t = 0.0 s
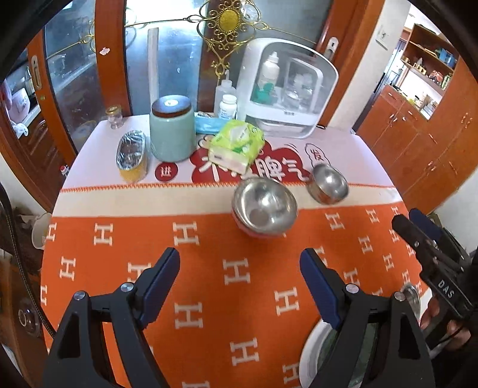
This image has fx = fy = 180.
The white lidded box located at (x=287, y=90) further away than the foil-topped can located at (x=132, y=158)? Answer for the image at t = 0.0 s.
Yes.
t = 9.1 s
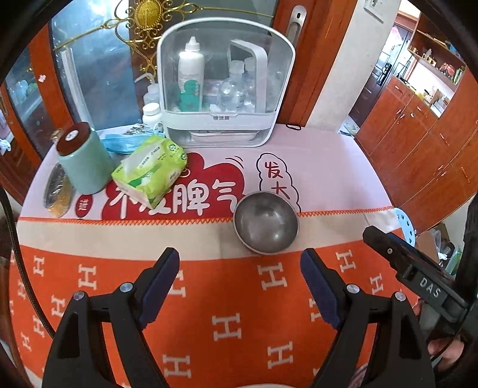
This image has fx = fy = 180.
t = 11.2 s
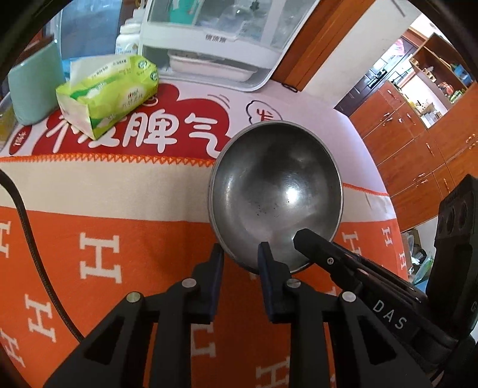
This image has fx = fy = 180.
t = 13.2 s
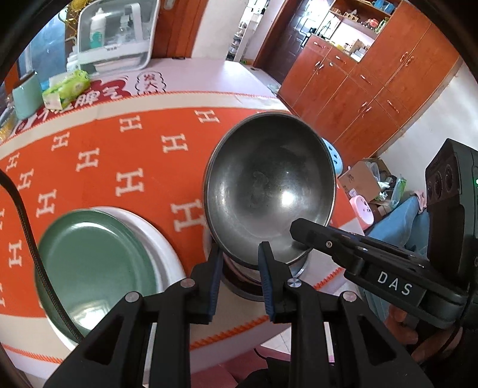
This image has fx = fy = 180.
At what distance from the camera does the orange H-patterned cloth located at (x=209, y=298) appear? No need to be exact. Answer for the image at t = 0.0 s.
The orange H-patterned cloth located at (x=209, y=298) sits about 27 centimetres away.
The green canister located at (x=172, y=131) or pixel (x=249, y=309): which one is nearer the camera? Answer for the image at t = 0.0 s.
It's pixel (x=249, y=309).
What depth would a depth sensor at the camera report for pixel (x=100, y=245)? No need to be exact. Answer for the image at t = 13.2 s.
Estimated at 19 centimetres.
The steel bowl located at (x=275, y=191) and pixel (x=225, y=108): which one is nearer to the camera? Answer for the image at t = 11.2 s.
The steel bowl located at (x=275, y=191) is closer.
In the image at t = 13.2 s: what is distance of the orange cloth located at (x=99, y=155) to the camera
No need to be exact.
About 26 centimetres from the camera.
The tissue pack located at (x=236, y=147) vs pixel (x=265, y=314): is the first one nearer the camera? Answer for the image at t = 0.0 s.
No.
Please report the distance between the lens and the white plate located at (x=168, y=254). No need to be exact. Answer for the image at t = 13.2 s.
The white plate located at (x=168, y=254) sits about 21 centimetres away.
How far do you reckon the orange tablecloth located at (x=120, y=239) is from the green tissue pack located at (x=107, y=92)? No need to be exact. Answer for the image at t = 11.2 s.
Around 17 centimetres.
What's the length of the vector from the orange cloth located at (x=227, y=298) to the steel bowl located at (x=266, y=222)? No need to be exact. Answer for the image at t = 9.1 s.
It's about 14 centimetres.
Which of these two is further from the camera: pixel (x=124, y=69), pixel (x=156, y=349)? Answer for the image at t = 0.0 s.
Pixel (x=124, y=69).
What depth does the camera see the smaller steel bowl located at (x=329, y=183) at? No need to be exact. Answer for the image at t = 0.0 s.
Roughly 43 centimetres.
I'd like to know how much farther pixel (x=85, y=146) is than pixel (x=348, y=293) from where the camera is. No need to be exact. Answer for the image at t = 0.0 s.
Looks like 33 centimetres.
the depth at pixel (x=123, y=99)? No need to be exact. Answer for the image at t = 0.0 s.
45 centimetres from the camera.
